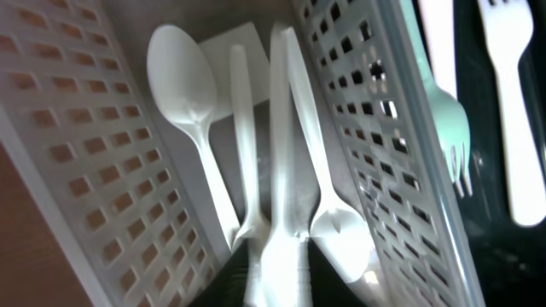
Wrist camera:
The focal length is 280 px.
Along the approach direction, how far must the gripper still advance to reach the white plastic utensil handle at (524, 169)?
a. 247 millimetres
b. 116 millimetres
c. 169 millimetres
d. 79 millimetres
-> d
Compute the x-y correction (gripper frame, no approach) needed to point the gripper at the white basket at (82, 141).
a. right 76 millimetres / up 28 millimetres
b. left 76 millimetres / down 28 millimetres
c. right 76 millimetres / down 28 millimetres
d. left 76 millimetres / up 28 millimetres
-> d
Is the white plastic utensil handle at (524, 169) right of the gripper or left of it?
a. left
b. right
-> b
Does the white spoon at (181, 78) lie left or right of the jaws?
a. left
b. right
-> a
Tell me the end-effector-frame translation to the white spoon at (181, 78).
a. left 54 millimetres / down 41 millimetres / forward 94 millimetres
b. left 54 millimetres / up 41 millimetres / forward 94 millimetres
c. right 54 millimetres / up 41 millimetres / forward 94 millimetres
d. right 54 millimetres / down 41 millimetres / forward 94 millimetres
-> b
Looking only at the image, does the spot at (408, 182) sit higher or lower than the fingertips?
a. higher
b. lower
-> a
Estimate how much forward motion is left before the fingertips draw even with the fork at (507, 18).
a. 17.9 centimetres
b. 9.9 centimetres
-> b
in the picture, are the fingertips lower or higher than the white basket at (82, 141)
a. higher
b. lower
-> b
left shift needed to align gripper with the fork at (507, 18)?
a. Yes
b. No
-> b
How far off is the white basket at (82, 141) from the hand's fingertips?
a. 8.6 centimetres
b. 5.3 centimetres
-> a
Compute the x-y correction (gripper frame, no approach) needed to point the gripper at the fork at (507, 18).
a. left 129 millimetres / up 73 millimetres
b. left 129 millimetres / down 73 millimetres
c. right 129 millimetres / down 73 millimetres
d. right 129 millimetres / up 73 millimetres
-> d
